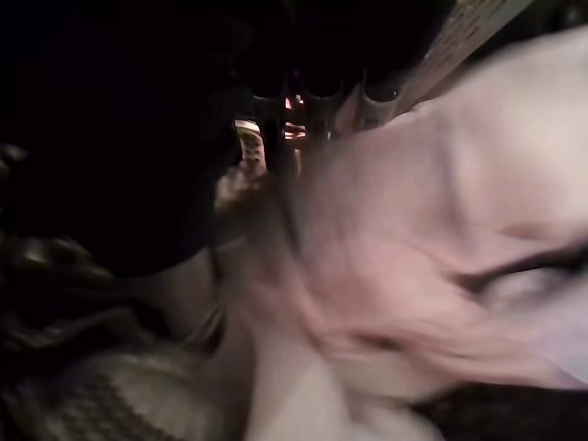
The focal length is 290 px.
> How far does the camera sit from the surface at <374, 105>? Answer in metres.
0.079 metres
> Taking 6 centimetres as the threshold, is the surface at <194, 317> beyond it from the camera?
yes
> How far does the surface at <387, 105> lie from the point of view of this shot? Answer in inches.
3.1 inches
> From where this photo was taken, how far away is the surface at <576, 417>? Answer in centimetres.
11.1 centimetres
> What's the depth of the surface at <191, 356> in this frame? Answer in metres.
0.113 metres
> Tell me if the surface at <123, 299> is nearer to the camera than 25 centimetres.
yes
